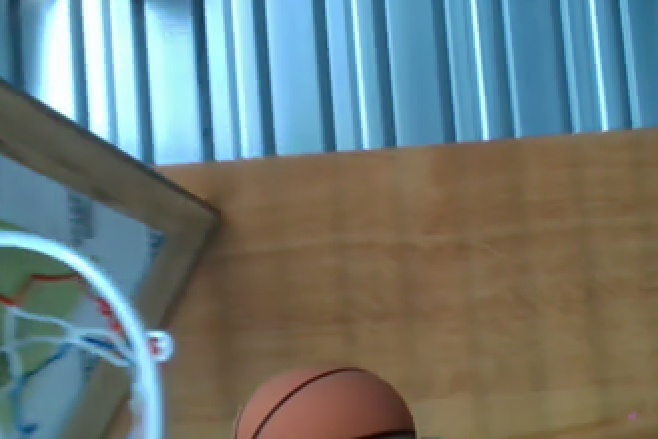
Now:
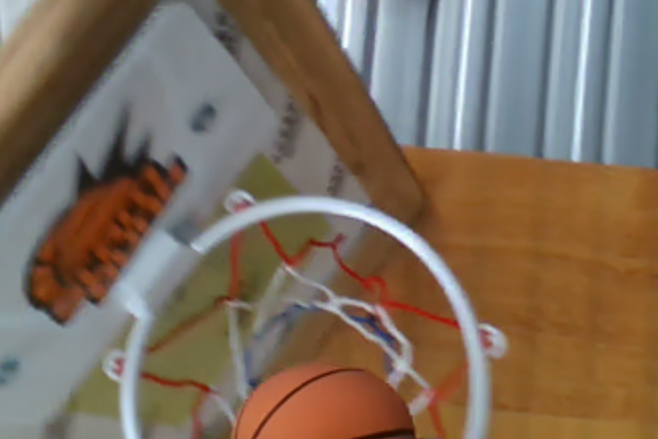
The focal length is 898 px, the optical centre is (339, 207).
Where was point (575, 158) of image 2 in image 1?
[365, 146]
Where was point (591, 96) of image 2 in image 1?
[371, 82]
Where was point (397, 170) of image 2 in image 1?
[156, 189]
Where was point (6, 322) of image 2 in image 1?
out of view
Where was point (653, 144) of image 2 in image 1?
[443, 119]
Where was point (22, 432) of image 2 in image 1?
out of view
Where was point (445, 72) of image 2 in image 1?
[222, 83]
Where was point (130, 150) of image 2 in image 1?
out of view
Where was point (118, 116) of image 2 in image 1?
out of view
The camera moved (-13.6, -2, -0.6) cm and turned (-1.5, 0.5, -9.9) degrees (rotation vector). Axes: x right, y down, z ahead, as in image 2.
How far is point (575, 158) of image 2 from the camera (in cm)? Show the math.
In image 1: (365, 146)
Lens distortion: small
With the camera's turn undone = (365, 146) rotated by (1.5, -0.5, 9.9) degrees = (369, 127)
Parallax in x = 369 − 575 = -206 px
Pixels from centre = 369 − 339 = 30 px
Depth = (focal length × move right − pixels from centre × move ahead) / parallax = (898 × (-13.6) − 30 × (-0.6)) / (-206) = (-12212.8 − (-18)) / (-206) = -12194.8 / (-206) = 59.2 cm
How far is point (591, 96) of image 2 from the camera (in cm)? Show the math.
In image 1: (371, 82)
Lens distortion: small
With the camera's turn undone = (371, 82) rotated by (1.5, -0.5, 9.9) degrees = (386, 65)
Parallax in x = 386 − 591 = -205 px
Pixels from centre = 386 − 339 = 47 px
Depth = (focal length × move right − pixels from centre × move ahead) / parallax = (898 × (-13.6) − 47 × (-0.6)) / (-205) = (-12212.8 − (-28.2)) / (-205) = -12184.6 / (-205) = 59.4 cm
